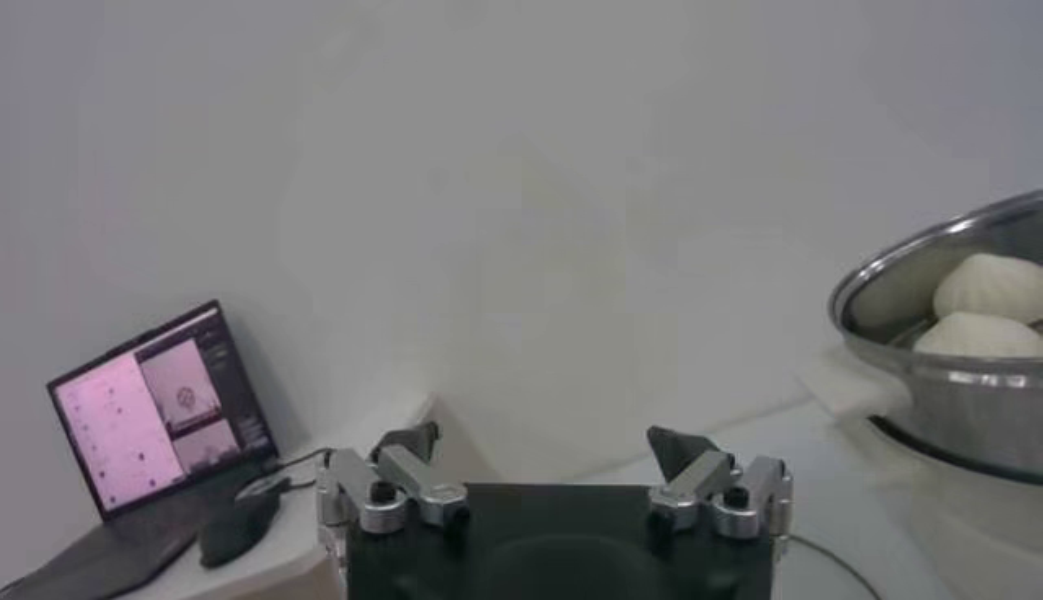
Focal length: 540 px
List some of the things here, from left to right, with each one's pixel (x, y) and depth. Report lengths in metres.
1. black laptop: [163, 427], 0.831 m
2. black computer mouse: [238, 527], 0.530 m
3. white steamed bun: [970, 335], 0.341 m
4. white steamed bun: [983, 284], 0.410 m
5. silver metal steamer pot: [985, 414], 0.286 m

